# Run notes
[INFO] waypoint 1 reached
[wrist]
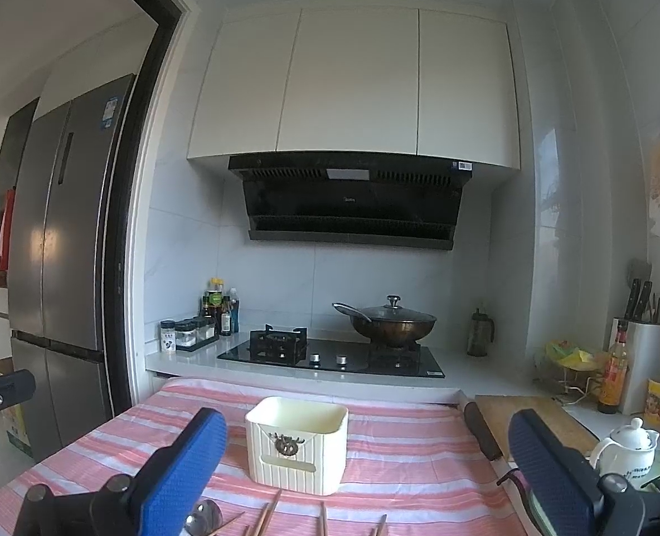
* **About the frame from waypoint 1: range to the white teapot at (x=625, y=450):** 29.8 cm.
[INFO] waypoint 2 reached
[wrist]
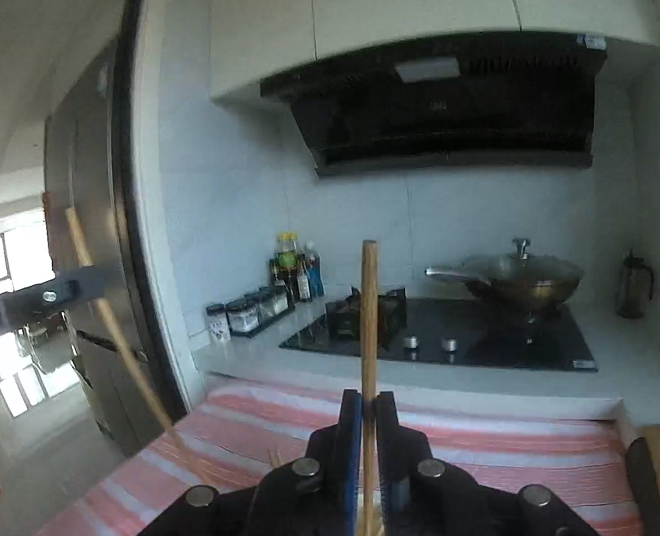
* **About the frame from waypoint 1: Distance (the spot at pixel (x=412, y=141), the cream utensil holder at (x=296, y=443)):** 101.9 cm.
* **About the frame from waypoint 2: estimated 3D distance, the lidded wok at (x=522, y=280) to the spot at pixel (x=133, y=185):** 95.2 cm.
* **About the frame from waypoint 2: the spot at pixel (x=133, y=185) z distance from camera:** 76.4 cm.
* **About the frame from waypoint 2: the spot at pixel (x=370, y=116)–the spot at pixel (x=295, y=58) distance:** 28.4 cm.
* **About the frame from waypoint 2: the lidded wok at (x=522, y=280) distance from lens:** 64.0 cm.
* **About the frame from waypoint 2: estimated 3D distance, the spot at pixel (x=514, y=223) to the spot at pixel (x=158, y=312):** 107.6 cm.
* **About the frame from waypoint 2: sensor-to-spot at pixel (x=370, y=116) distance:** 93.6 cm.
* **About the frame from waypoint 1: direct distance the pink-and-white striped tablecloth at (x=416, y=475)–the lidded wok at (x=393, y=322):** 60.3 cm.
